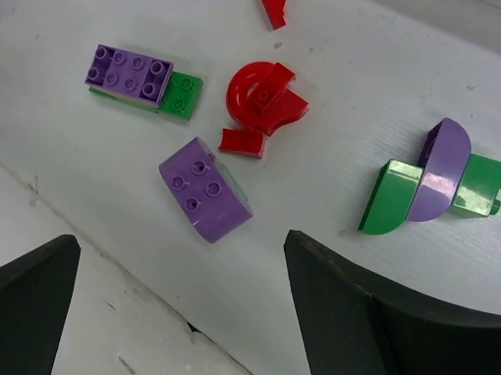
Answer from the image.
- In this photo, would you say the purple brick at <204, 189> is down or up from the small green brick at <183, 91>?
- Down.
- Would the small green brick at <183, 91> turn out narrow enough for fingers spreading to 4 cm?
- Yes.
